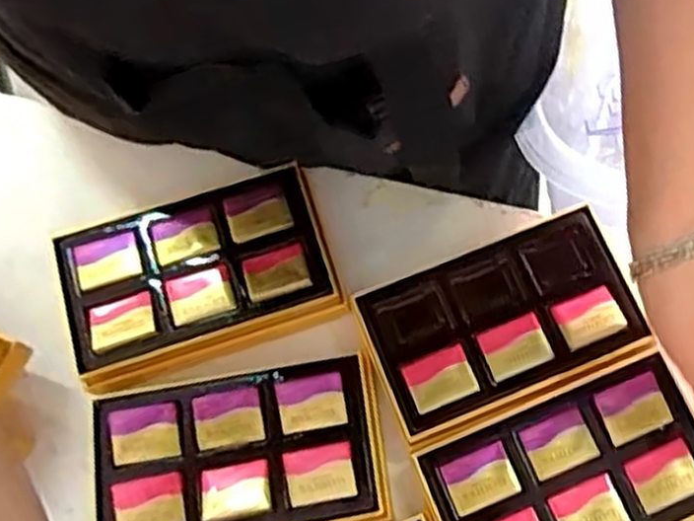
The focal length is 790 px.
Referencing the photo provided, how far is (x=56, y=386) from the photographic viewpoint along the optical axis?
53.9 centimetres

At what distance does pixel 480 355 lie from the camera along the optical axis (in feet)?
1.548

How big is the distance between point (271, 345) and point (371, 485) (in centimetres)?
11.8

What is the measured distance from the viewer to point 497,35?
0.471 metres

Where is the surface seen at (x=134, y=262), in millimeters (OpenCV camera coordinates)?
(-130, 4, 543)

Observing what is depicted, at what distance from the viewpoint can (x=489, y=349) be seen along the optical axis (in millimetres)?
473

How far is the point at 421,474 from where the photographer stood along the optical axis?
0.449 metres

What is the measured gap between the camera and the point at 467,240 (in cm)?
54.2

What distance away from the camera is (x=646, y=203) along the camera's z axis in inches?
14.41

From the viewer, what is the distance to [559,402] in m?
0.450

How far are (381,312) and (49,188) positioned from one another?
253 mm

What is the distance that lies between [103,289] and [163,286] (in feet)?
0.118

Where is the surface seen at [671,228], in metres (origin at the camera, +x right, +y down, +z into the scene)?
(0.154, -0.016, 0.355)

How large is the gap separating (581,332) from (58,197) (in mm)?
369

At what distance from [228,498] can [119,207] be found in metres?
0.240

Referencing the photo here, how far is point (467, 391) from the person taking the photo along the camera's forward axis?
466 mm

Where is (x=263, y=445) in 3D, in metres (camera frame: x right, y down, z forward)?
(-0.047, 0.110, 0.475)
